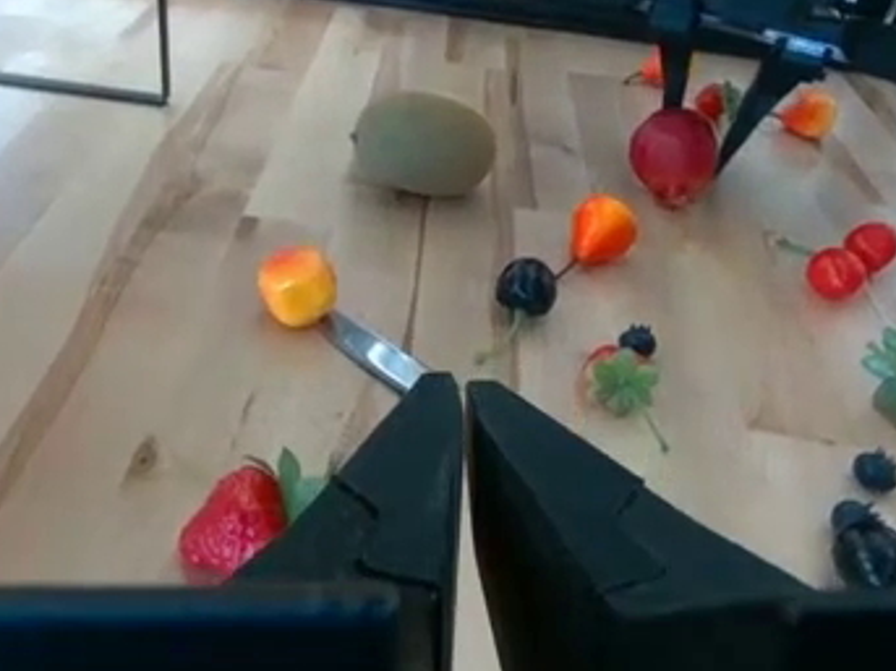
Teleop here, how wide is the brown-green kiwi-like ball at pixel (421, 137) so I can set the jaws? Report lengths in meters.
0.050 meters
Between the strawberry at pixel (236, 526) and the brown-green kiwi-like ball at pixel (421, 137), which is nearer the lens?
the strawberry
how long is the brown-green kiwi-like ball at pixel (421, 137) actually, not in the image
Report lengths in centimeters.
7.1 centimeters
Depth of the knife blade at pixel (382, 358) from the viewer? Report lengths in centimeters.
32.9 centimeters
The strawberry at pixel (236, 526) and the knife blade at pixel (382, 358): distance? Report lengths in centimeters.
10.6 centimeters
